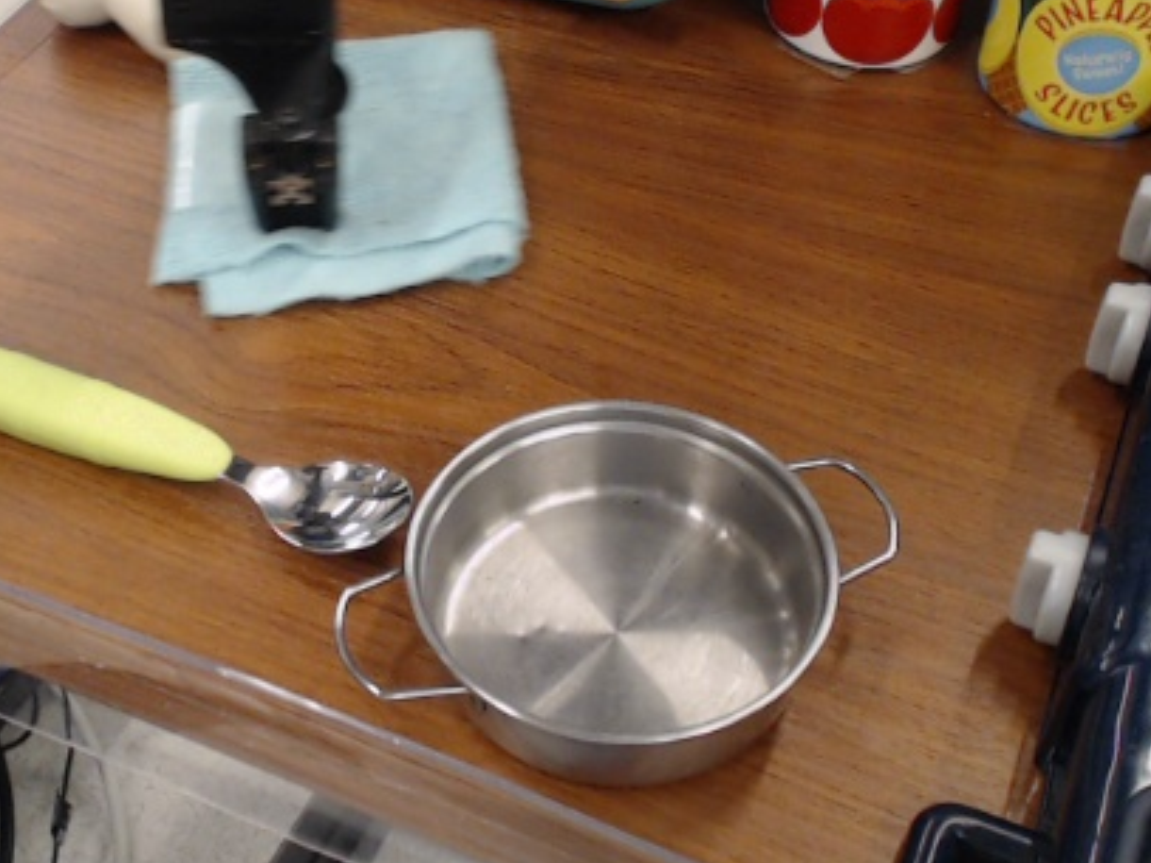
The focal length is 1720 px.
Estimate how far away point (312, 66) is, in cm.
47.6
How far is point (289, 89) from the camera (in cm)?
46.9
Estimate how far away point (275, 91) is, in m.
0.468
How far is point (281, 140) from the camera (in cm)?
46.1
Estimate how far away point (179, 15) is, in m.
0.472
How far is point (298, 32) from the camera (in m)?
0.480
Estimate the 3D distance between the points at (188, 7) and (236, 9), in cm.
1.3
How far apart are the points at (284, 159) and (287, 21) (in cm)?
3.9
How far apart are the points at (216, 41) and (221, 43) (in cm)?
0.2
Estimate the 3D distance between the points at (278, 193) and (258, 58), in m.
0.038
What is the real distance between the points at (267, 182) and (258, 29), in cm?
4.3
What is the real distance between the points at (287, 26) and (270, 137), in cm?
3.7
